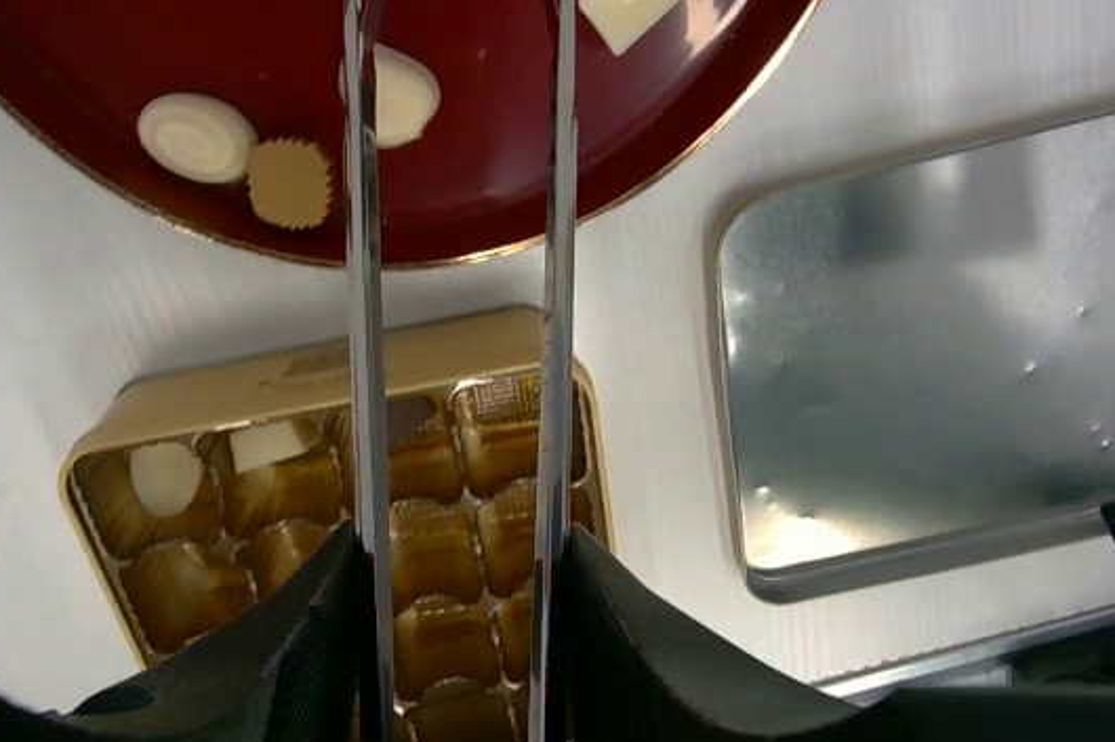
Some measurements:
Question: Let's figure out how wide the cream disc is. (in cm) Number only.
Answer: 3.5

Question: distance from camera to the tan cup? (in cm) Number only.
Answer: 26.8

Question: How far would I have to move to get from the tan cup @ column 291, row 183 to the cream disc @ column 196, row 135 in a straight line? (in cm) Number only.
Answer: 3.3

